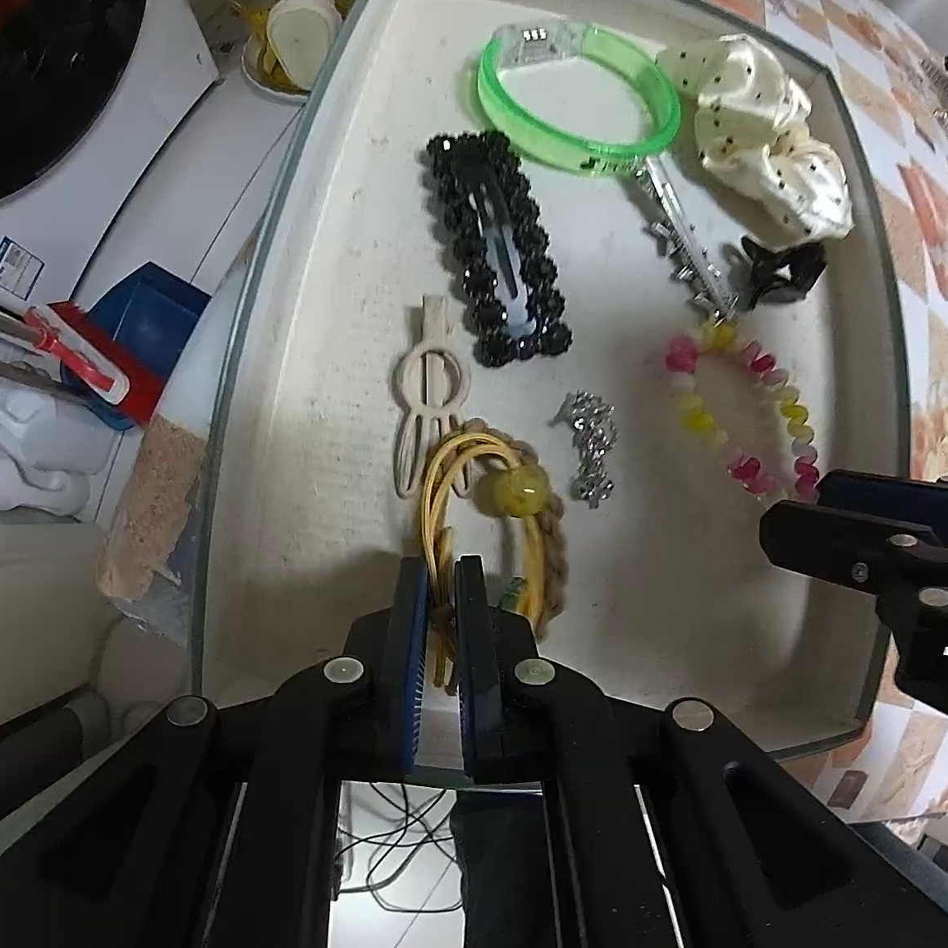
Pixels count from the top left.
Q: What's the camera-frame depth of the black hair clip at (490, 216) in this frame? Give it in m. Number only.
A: 0.141
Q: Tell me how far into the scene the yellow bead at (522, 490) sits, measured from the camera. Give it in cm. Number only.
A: 13.0
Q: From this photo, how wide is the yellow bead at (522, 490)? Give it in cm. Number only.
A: 1.6
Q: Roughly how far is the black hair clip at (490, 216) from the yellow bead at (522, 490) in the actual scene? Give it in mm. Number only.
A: 81
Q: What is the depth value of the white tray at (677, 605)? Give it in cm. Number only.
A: 14.1
